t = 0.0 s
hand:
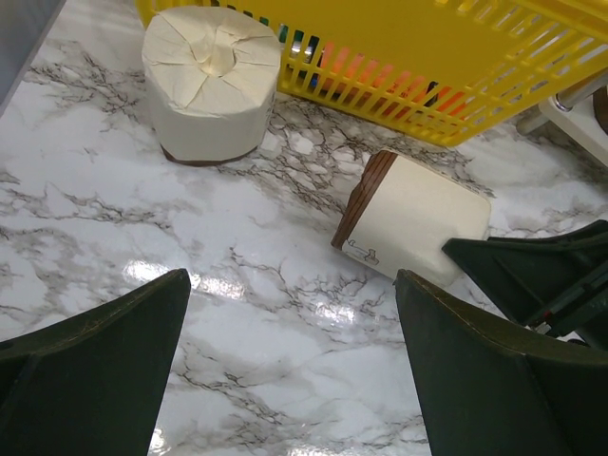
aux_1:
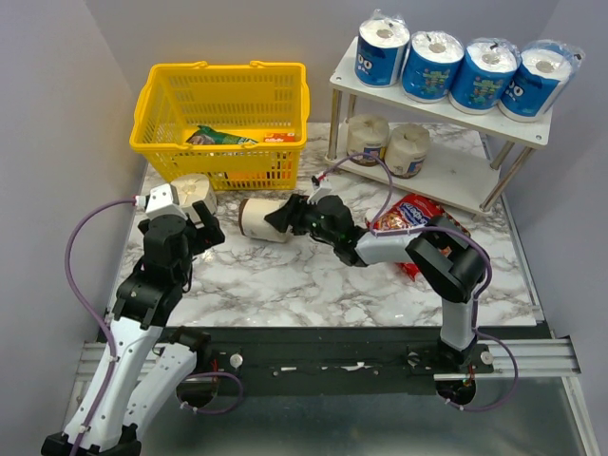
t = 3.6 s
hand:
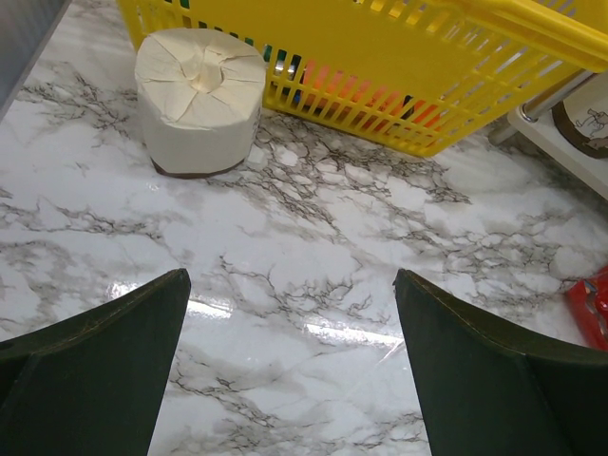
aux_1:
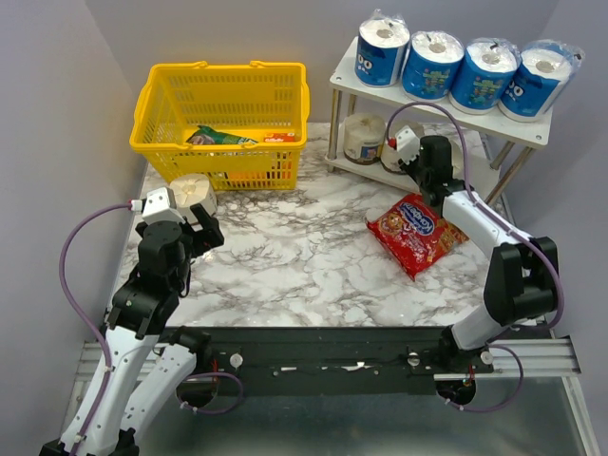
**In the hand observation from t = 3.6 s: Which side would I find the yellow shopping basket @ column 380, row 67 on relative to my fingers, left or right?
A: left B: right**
B

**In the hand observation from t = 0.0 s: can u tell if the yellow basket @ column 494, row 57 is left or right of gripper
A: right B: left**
A

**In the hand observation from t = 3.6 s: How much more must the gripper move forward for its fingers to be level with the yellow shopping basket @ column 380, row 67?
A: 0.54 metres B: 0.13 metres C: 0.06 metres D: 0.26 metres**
D

